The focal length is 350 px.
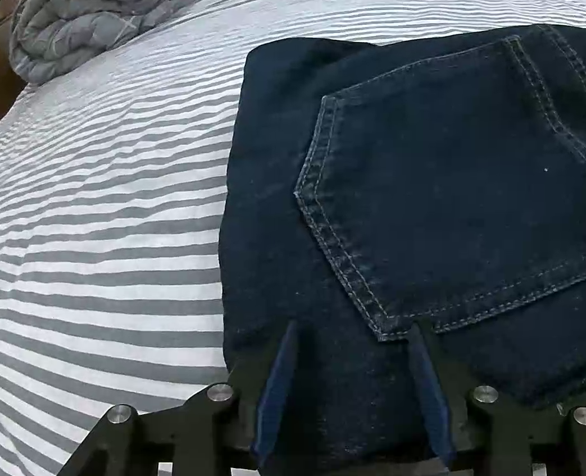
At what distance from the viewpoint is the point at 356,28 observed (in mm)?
330

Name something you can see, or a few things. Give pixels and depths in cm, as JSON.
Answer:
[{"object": "striped bed sheet", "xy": [68, 251], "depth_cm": 21.7}, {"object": "dark blue jeans", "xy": [434, 195], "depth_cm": 13.1}]

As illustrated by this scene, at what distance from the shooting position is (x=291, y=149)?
0.17 meters

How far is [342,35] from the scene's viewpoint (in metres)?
0.32

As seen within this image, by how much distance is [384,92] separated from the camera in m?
0.17

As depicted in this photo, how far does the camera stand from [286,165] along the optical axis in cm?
16.2

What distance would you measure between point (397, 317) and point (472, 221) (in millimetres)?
48

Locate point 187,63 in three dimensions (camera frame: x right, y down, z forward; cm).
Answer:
(-13.5, -21.0, 37.2)

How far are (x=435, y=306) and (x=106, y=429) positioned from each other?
0.10 m

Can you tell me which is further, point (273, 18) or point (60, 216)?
point (273, 18)

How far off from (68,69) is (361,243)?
87.4 centimetres

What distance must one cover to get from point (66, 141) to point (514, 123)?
0.44m

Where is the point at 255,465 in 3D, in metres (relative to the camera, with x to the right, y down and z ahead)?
(-0.010, 0.048, 0.063)

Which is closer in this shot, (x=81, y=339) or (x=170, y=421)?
(x=170, y=421)

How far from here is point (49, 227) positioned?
0.24m

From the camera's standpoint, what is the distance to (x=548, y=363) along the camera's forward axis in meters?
0.08

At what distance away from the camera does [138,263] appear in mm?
191

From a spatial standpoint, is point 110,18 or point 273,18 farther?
point 110,18
